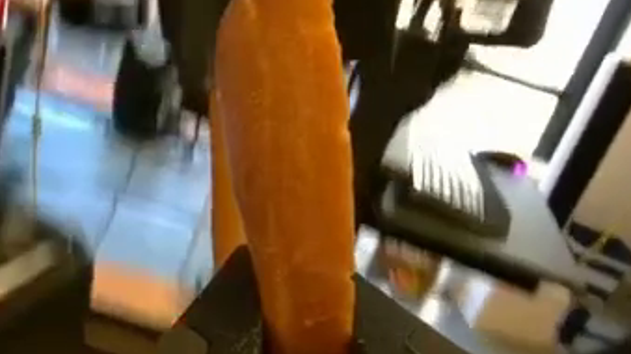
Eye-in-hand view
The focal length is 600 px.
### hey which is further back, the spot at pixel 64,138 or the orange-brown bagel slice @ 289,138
It would be the spot at pixel 64,138.

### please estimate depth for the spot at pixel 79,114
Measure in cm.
I'd say 328.8 centimeters.

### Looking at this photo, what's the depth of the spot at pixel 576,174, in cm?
Around 262.4 centimeters.

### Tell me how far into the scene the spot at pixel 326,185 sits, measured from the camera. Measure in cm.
It's about 7.7 centimeters away.

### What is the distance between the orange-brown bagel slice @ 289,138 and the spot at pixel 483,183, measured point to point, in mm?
Estimated: 1246 millimeters.

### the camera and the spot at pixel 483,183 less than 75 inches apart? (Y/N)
Y.

